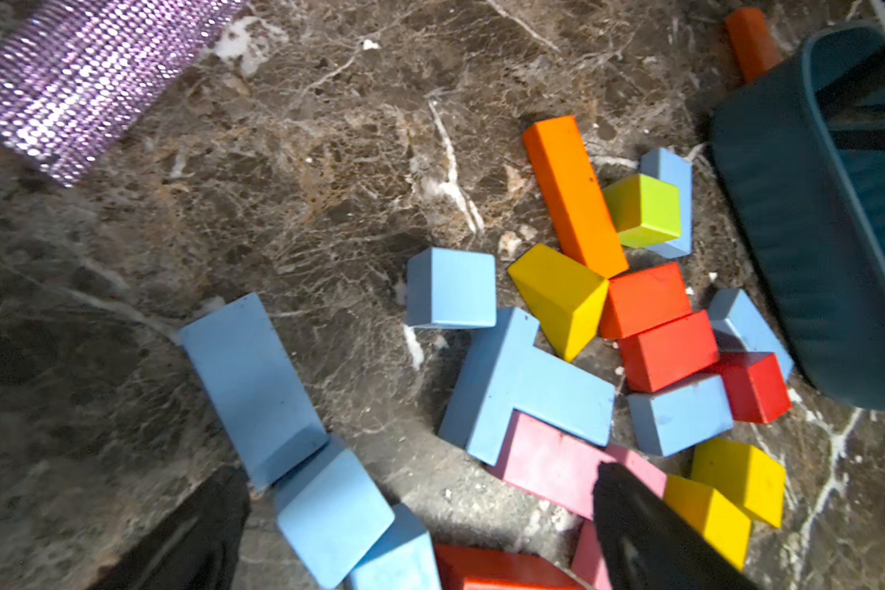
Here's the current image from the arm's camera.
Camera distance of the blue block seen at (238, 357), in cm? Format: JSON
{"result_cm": 14.2}

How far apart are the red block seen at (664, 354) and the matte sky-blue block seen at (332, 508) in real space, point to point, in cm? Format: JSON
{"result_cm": 18.7}

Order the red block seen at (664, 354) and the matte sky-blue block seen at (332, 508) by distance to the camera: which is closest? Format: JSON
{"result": "matte sky-blue block"}

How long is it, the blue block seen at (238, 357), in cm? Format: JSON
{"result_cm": 6.0}

